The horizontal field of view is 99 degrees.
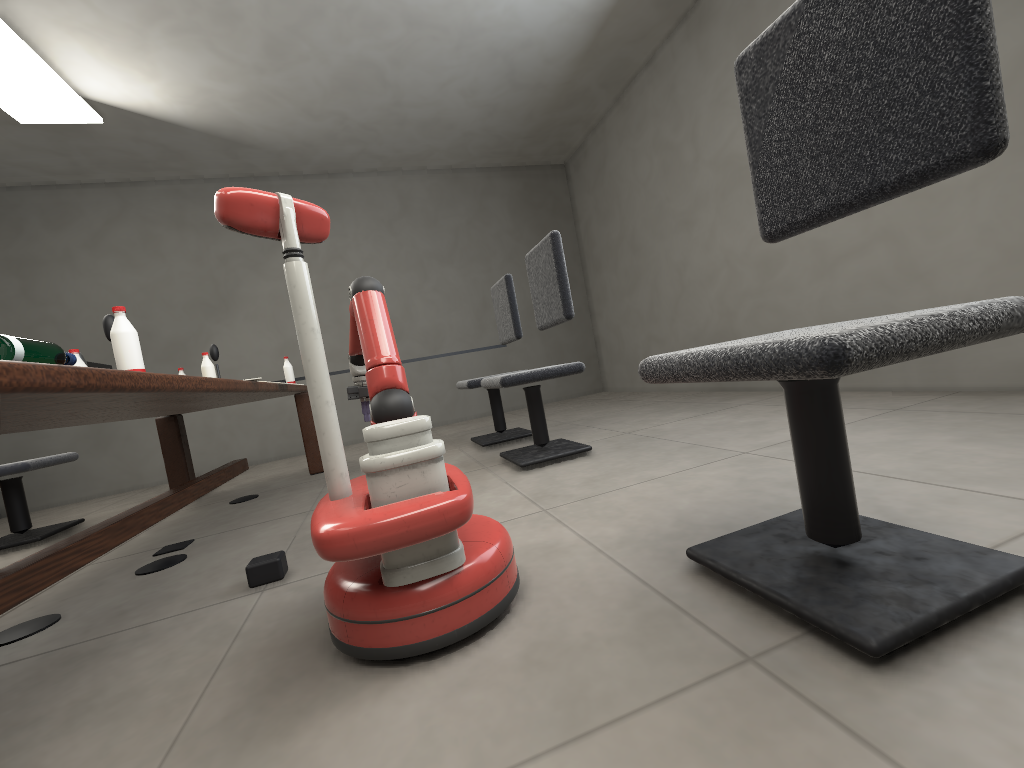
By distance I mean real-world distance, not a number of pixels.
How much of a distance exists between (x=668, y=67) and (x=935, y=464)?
13.449ft

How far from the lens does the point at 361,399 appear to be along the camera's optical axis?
1.57m

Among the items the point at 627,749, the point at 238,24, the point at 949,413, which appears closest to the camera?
the point at 627,749

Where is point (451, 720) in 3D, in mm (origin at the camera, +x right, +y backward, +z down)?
(-103, -746, 573)

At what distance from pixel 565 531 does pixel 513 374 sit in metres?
1.08

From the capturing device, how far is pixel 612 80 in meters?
4.48

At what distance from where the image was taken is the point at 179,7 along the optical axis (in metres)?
2.87

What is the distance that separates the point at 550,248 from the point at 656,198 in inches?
104.58

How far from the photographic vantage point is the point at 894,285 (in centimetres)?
265.0

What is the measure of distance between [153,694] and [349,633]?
1.559 feet

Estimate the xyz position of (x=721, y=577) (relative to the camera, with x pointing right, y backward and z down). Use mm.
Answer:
(493, -1030, 455)

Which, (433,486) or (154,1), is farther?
(154,1)

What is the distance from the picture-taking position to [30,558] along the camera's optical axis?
4.330 ft

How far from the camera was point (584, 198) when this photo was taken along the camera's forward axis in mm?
5875

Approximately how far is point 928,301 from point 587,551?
265.8cm

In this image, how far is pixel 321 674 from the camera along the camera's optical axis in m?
0.94

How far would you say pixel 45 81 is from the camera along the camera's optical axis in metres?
3.19

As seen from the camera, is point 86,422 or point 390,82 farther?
point 390,82

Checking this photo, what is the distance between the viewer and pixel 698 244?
4090 mm

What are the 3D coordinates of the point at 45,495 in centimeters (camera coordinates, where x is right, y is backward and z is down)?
(-476.1, -447.0, 113.8)

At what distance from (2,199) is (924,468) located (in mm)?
7457

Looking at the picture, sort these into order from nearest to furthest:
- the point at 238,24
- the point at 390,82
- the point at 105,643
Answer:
1. the point at 105,643
2. the point at 238,24
3. the point at 390,82

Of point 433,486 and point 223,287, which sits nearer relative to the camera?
point 433,486
